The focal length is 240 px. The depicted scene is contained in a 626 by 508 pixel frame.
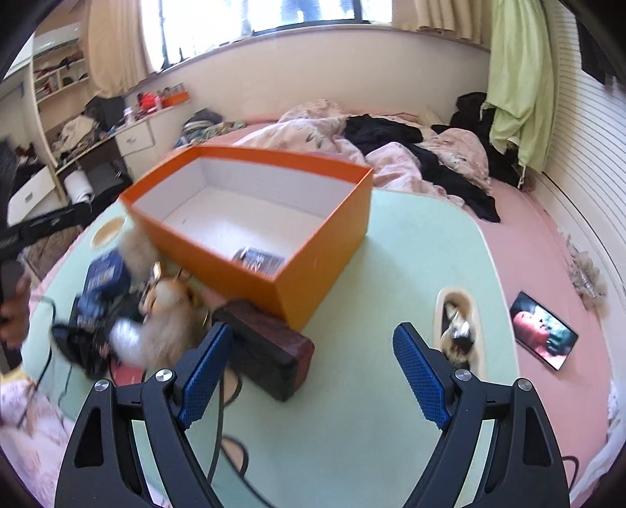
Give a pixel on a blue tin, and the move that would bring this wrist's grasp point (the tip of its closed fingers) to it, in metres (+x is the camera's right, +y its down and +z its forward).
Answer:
[104, 274], offset (-0.223, -0.023, 0.057)

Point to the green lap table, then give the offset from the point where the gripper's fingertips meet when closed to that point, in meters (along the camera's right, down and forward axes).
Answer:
(391, 430), offset (0.045, 0.061, -0.021)

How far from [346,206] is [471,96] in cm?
123.9

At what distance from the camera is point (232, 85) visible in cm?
107.3

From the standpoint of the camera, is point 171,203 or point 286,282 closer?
point 286,282

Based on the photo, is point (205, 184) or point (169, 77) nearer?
point (205, 184)

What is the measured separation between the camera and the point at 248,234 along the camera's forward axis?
0.233 metres

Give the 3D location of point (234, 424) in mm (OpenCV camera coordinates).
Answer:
(-47, 99, 117)

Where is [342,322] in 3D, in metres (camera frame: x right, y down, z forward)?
(0.021, 0.043, 0.163)

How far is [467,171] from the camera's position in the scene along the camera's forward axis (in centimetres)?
53.0

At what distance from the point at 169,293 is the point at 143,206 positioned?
14.8 centimetres

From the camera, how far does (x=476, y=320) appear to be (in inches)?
5.87

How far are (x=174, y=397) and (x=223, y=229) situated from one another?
0.201 meters

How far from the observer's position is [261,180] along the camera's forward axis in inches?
9.92

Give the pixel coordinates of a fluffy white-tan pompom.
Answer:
(172, 321)

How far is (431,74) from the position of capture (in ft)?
2.674

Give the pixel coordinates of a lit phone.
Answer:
[544, 330]

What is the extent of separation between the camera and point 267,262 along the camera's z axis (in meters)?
0.173

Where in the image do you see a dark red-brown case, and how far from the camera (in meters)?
(270, 344), 0.108 meters

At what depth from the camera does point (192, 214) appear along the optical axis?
0.880 ft

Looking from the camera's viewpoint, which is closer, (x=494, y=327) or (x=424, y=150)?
(x=494, y=327)

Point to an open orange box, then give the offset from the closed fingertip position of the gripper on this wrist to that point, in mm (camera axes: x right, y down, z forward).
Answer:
(325,250), offset (7, -43, 18)

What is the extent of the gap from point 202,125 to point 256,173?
1.298m
